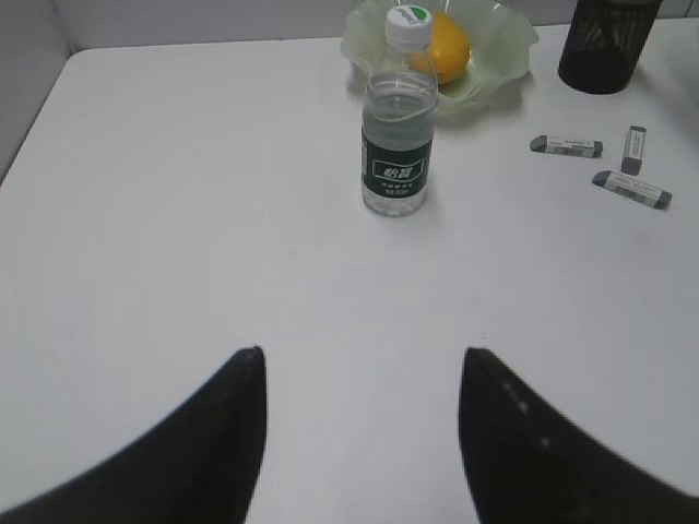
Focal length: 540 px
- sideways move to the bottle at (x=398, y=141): right: 3.3 cm
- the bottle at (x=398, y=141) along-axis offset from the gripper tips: 31.8 cm
